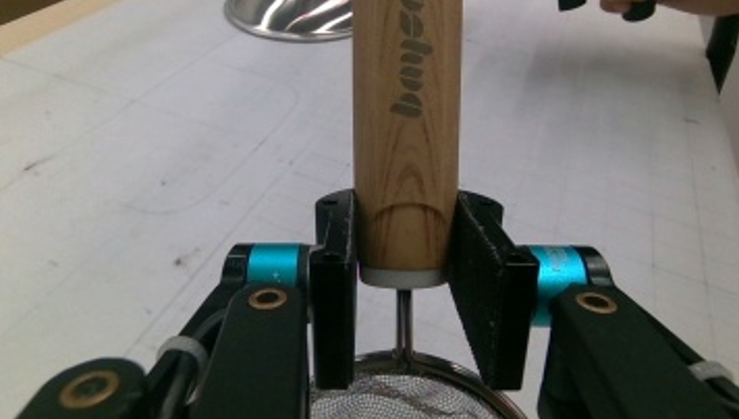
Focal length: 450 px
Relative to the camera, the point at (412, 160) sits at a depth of 9.8 cm.
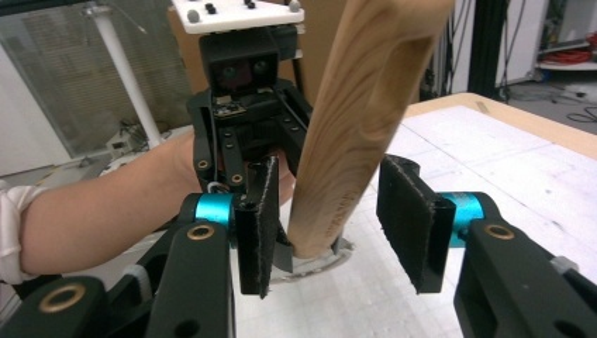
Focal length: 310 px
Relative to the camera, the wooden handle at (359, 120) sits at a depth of 8.3 cm.
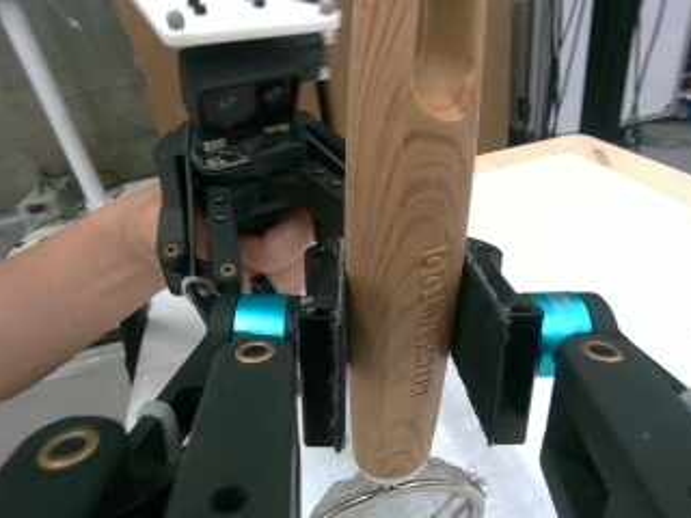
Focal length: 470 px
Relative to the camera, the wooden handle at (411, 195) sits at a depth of 7.9 cm.
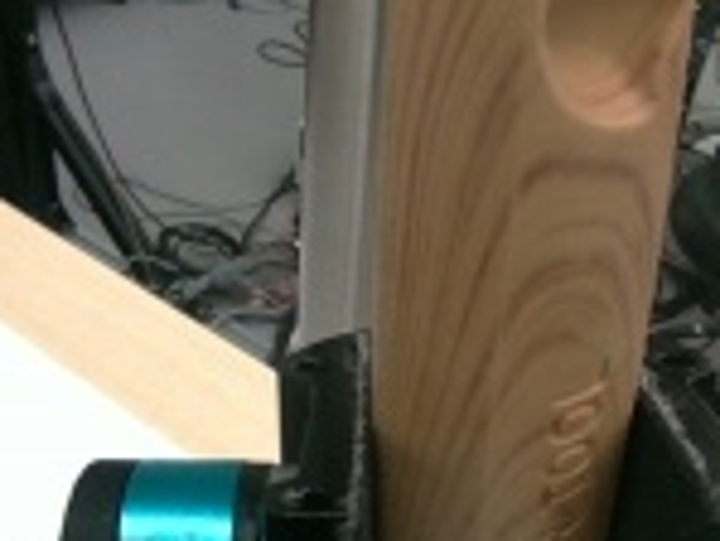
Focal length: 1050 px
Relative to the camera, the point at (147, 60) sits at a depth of 245.8 cm.
